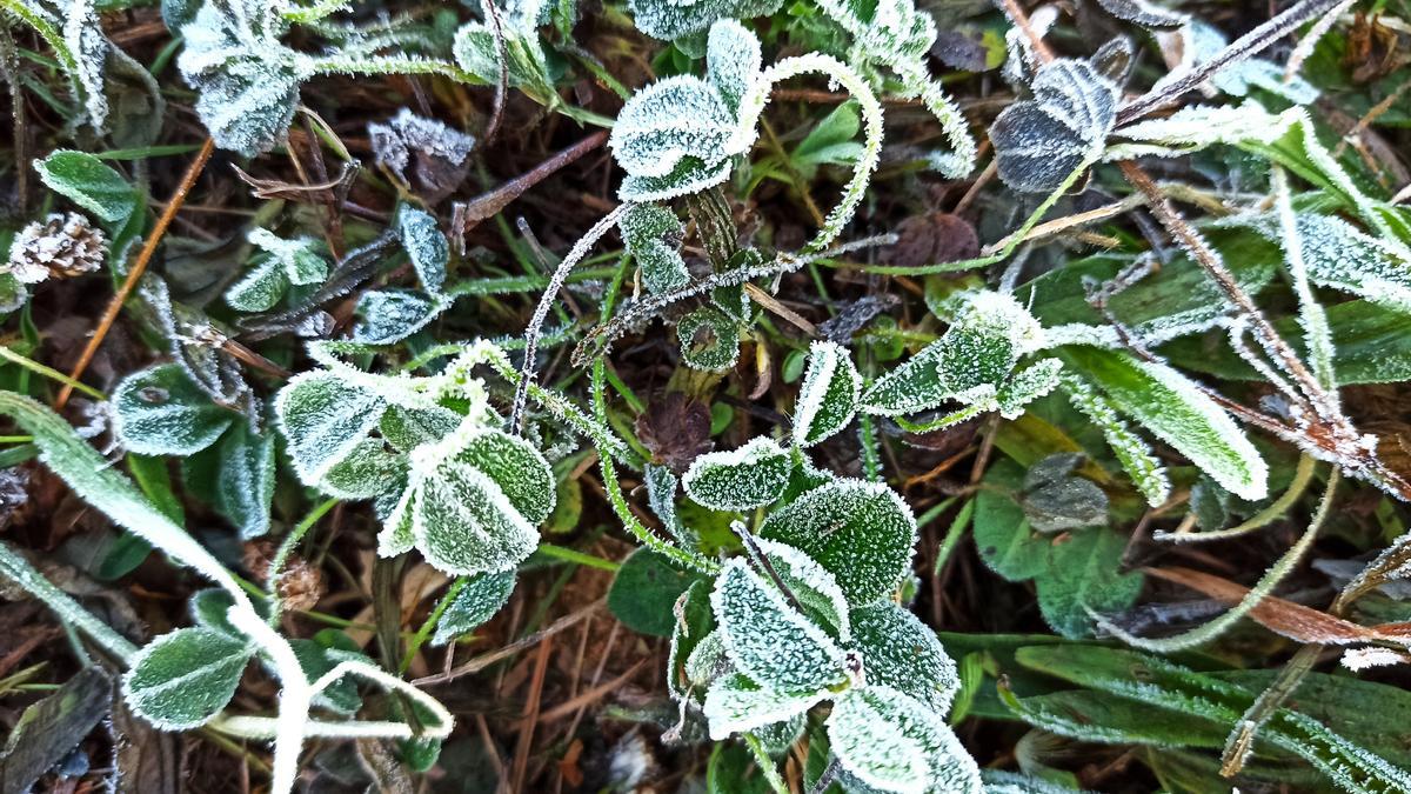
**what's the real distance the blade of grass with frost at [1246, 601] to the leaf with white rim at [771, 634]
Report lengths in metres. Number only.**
0.070

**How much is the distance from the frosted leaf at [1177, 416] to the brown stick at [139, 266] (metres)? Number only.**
0.139

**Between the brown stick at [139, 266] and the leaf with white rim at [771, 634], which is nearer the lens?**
leaf with white rim

